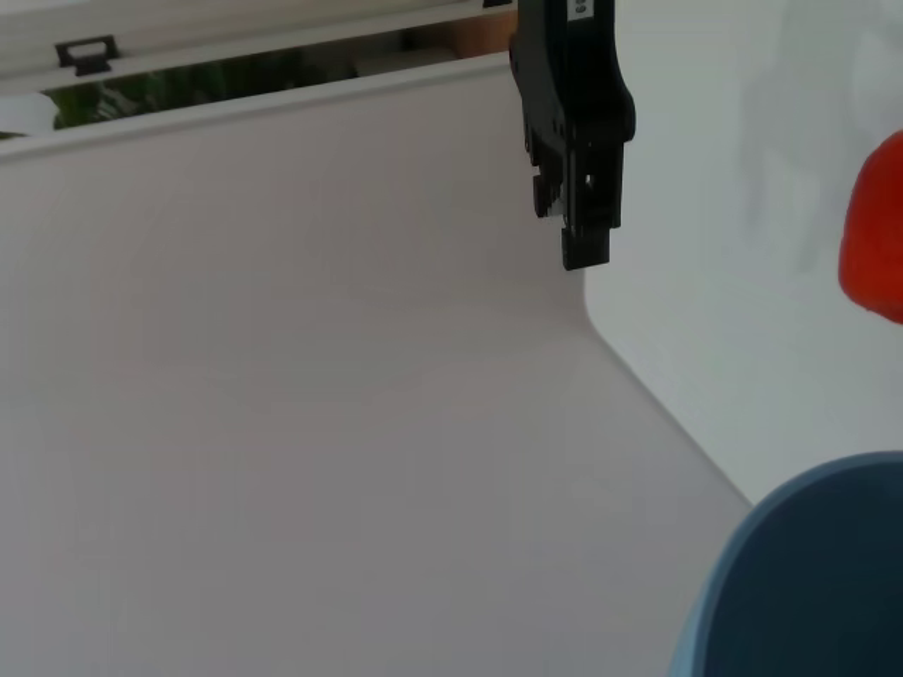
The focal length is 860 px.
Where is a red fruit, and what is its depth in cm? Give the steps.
Location: (872, 236)
Edges: (871, 155), (871, 309)
Size in pixels = 309 − 155 = 154 px
True size ≈ 6.2 cm
Distance = focal length × true size ÷ size in pixels = 860 × 6.2 ÷ 154 = 34.6 cm
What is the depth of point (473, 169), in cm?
100.3
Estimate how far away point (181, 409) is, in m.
0.663
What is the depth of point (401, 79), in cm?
125.8
